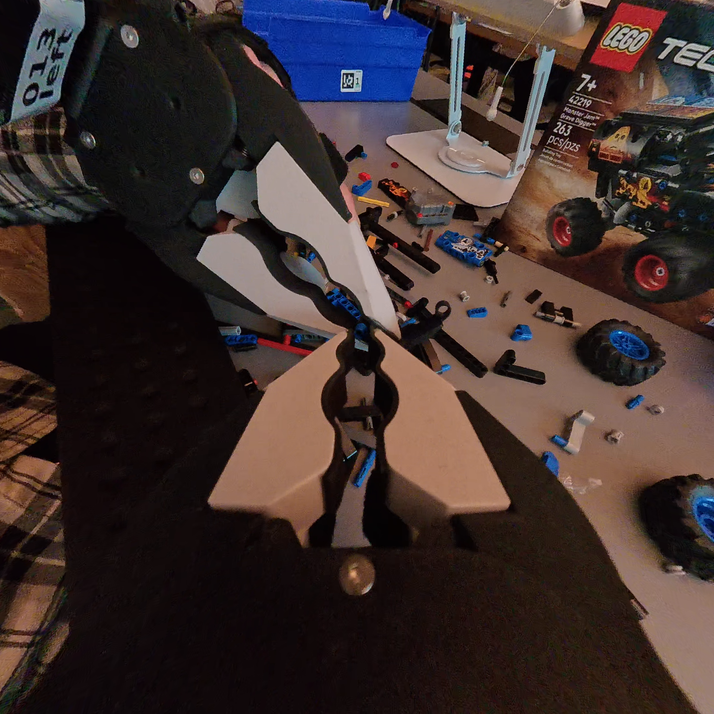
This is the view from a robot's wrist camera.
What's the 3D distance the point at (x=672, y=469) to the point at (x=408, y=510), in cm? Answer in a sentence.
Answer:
In the real scene, the point at (x=672, y=469) and the point at (x=408, y=510) are separated by 25.6 cm, point to point.
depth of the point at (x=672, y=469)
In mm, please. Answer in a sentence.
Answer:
In camera coordinates, the point at (x=672, y=469) has a depth of 213 mm.
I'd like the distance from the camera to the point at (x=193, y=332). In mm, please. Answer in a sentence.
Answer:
The point at (x=193, y=332) appears at a camera distance of 216 mm.
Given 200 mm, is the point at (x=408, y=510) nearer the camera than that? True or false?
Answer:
true
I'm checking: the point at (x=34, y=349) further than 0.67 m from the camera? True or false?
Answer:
false
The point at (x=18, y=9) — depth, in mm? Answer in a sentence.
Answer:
Along the camera's viewing axis, the point at (x=18, y=9) is 75 mm out.
